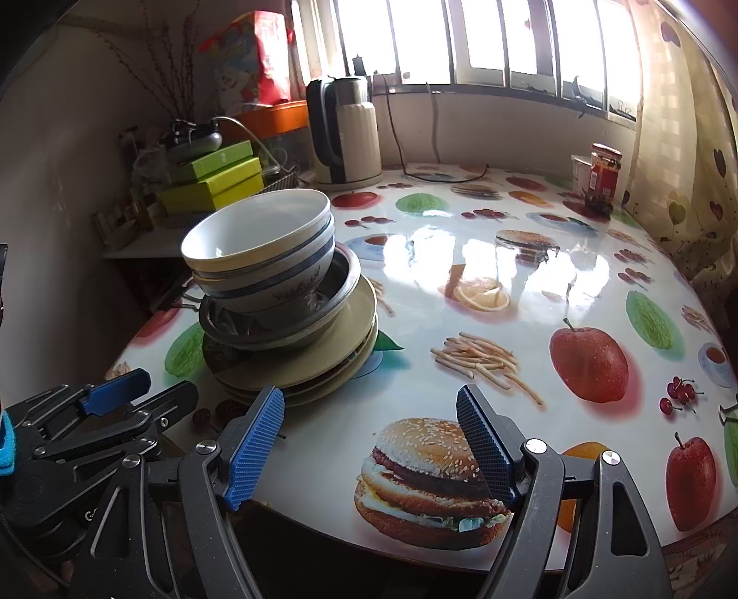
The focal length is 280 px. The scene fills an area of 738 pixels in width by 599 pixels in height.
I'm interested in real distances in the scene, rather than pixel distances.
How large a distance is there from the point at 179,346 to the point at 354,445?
21.9cm

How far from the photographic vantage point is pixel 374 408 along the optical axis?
18.5cm

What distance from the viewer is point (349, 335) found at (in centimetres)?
19.3

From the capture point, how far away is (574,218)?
1.217 feet

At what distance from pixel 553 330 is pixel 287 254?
221mm

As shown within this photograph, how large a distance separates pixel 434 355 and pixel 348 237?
21.9 cm

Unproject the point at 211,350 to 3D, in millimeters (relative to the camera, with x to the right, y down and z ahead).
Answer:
(-125, 30, 200)

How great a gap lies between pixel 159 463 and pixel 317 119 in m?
0.496

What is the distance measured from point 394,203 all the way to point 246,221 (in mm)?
298

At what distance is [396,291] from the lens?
27.4 centimetres

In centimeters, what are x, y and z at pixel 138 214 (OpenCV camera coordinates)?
(-71.3, -30.5, 62.4)

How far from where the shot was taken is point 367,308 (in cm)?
21.2

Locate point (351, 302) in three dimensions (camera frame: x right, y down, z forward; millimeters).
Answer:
(-13, -8, 220)

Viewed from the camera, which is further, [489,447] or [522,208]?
[522,208]

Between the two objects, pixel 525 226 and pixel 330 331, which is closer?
pixel 330 331

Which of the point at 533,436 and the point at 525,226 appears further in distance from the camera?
the point at 525,226

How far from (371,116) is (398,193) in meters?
0.178

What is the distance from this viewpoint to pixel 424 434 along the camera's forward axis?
0.165m

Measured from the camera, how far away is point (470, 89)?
50.5 cm

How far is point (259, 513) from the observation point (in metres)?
0.135

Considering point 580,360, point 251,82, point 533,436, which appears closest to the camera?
point 533,436

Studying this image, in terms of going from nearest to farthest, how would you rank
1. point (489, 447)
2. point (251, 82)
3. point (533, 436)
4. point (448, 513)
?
point (489, 447)
point (448, 513)
point (533, 436)
point (251, 82)

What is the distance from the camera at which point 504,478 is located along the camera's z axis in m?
0.066
